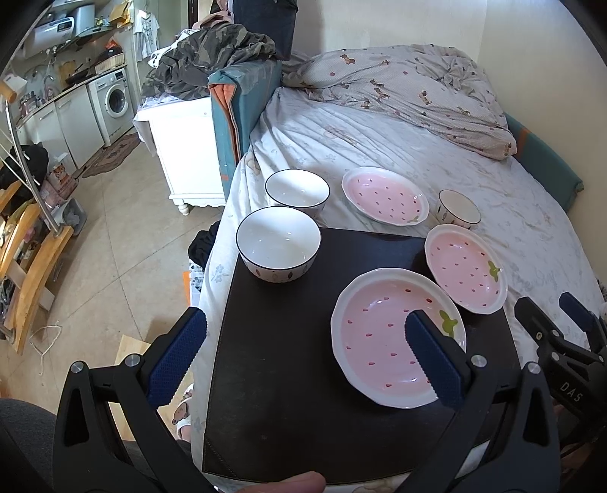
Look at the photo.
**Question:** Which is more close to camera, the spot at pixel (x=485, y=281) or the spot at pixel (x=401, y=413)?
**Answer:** The spot at pixel (x=401, y=413)

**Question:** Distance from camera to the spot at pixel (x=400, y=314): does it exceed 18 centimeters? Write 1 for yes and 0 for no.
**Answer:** 1

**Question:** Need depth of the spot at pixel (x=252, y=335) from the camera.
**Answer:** 27.2 centimeters

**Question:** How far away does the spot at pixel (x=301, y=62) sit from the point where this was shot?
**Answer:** 101.6 centimeters

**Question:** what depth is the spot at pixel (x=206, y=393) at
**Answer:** 21.6 centimeters

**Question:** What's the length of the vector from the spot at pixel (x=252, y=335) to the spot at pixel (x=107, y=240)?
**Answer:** 116.4 centimeters

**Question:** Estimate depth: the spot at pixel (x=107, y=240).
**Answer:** 89.9 centimeters

